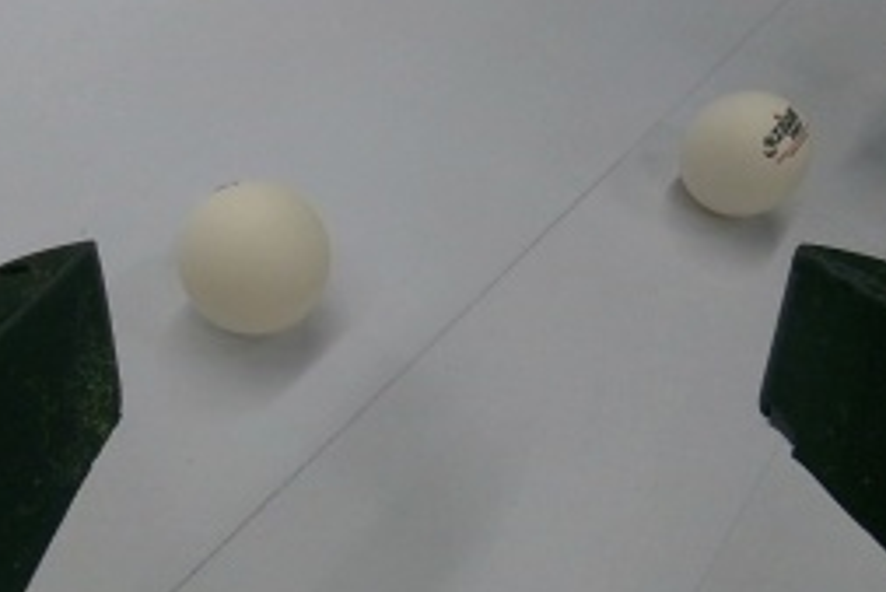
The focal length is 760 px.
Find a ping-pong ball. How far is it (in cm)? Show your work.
Pixel: (744, 145)
Endpoints: (745, 92), (745, 215)
Apparent span = 215 − 92 = 123 px
Real span ≈ 3.8 cm
Depth = focal length × real span ÷ apparent span = 760 × 3.8 ÷ 123 = 23.5 cm
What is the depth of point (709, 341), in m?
0.230
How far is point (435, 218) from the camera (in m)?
0.246
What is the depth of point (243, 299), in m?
0.190
